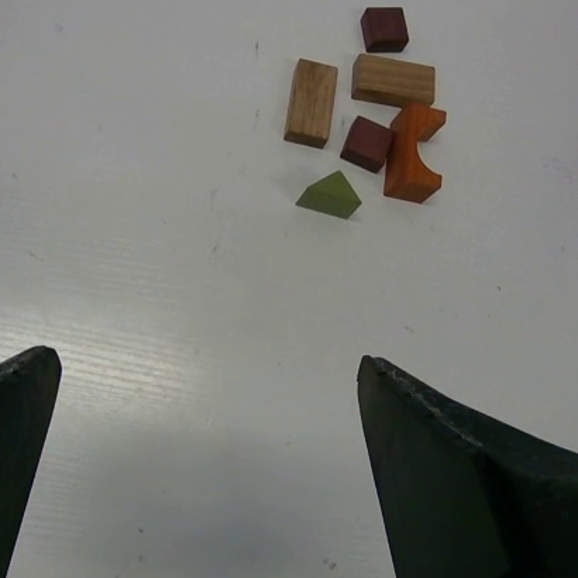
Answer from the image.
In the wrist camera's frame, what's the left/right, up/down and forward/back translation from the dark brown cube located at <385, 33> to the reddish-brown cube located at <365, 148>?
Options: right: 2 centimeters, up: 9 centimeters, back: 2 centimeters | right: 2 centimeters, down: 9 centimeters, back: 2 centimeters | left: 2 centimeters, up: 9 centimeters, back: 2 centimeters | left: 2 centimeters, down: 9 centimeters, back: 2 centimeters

left: 2 centimeters, down: 9 centimeters, back: 2 centimeters

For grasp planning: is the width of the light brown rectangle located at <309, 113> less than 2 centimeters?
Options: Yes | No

No

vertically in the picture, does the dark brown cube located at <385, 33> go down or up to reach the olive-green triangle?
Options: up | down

down

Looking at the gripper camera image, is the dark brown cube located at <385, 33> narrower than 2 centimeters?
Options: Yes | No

No

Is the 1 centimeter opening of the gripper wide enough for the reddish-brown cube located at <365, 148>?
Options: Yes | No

No

